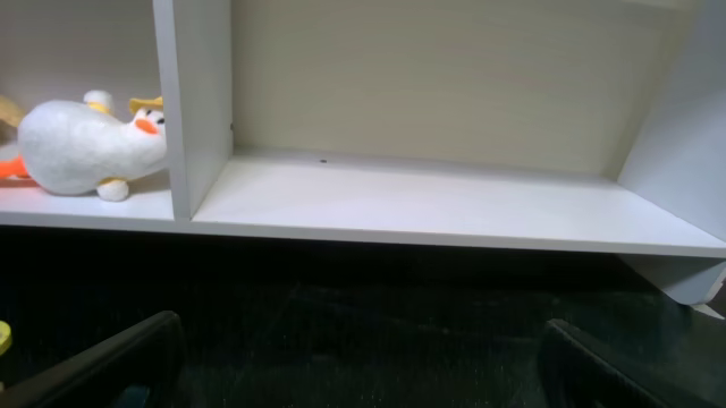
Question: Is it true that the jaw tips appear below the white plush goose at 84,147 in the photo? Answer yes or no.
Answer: Yes.

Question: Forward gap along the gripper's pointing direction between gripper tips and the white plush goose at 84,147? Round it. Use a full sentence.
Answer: The along-axis distance from the fingertips to the white plush goose at 84,147 works out to 18 centimeters.

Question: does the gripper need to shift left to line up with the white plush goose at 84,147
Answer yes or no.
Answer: yes

